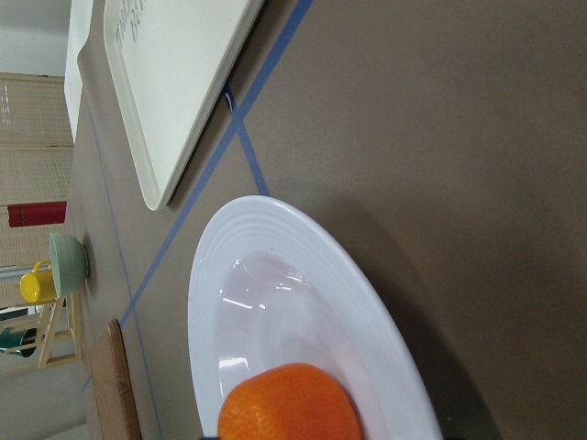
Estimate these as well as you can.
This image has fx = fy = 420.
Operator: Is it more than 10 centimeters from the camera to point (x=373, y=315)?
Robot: yes
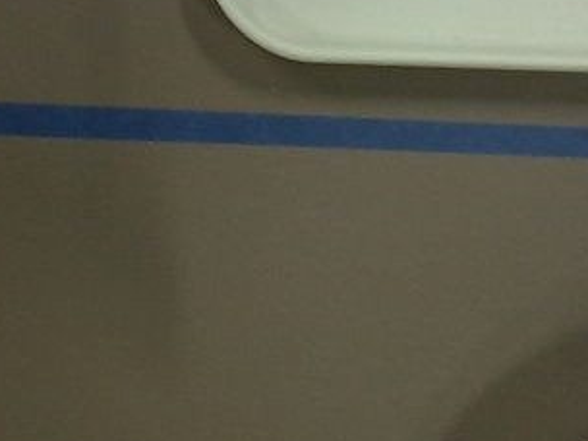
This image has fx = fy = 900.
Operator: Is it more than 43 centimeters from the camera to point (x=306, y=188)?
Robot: no
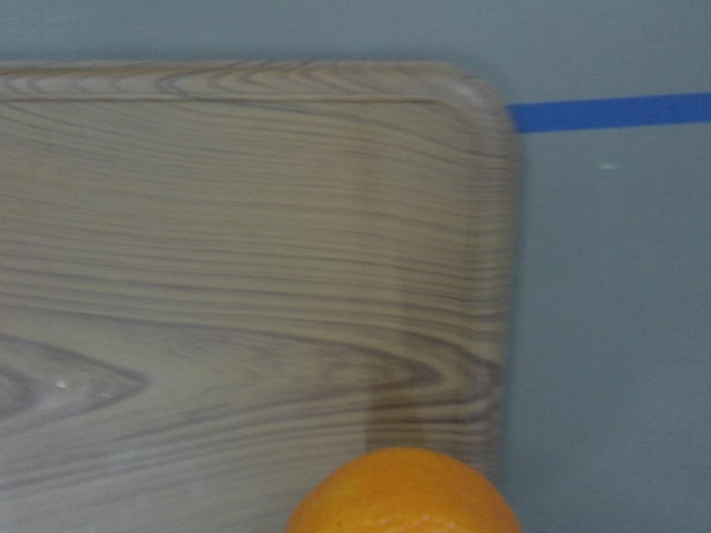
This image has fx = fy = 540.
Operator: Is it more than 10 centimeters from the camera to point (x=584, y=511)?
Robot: yes
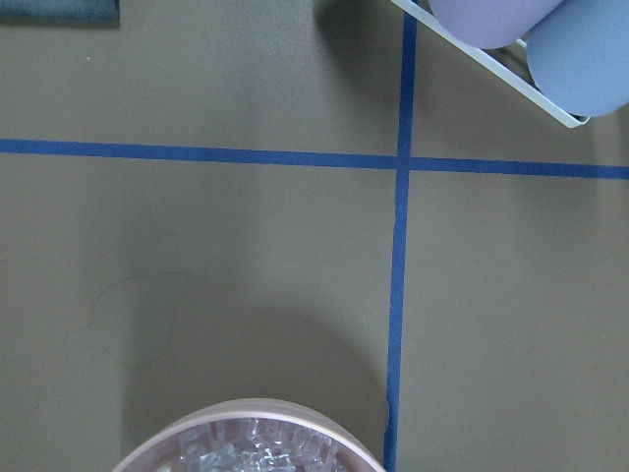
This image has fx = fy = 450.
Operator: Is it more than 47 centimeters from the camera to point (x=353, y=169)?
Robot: no
